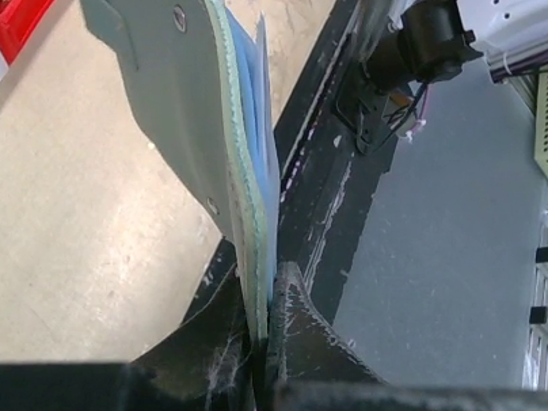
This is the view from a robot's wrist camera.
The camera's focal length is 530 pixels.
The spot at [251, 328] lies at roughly 0.10 meters from the camera.
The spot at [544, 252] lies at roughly 0.88 meters from the camera.
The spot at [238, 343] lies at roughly 0.09 meters from the camera.
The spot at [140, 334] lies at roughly 0.41 meters from the camera.
